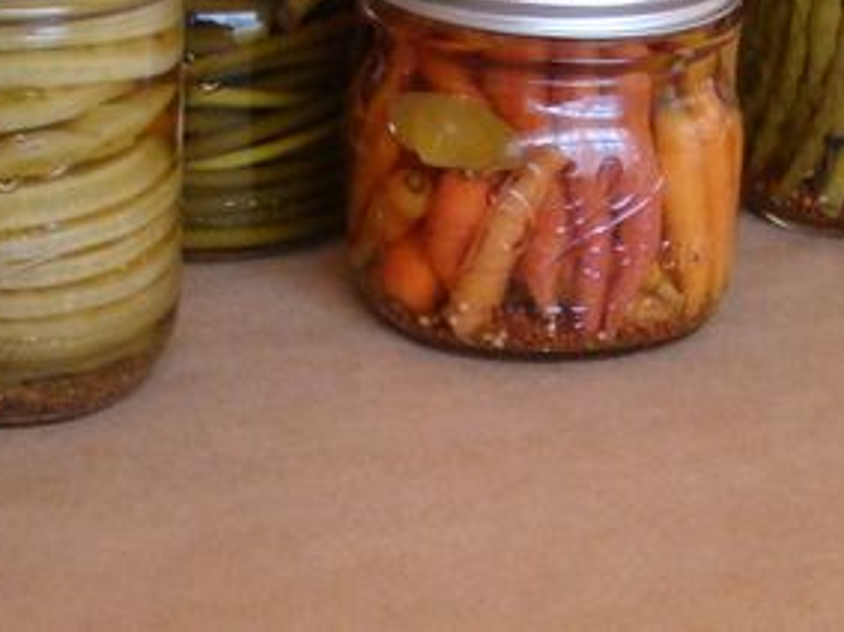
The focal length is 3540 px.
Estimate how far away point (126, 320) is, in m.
0.816
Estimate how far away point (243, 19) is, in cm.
88.5
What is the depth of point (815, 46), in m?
0.919
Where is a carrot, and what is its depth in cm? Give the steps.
Position in the image: (499, 242)
Opposite edges: (457, 335), (547, 147)
Size in the image = sqrt((547 - 457)^2 + (335 - 147)^2) = 208 px
Physical size: about 5.0 cm
Distance = focal length * physical size / size in the image = 3540 * 5.0 / 208 = 85.1 cm
